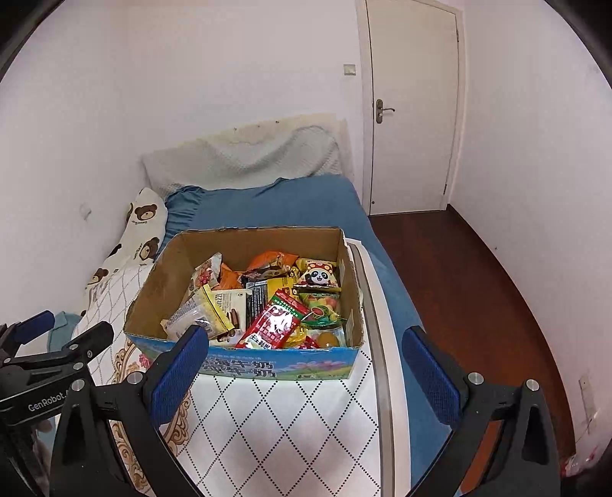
> Give the depth of the spot at pixel (x=403, y=325) relative to the camera.
A: 0.7 metres B: 0.4 metres
B
> Depth estimate for the spot at pixel (x=279, y=283), please.
A: 0.1 metres B: 0.2 metres C: 0.4 metres
C
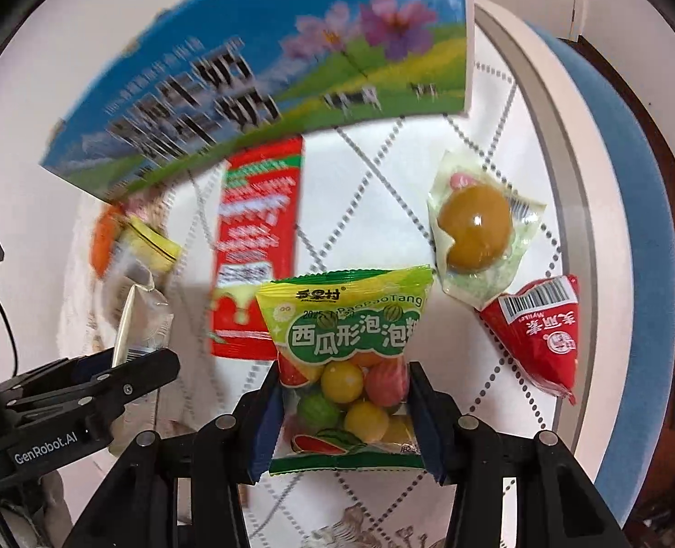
> Depth estimate for the spot at pixel (x=286, y=359), please.
0.1 metres
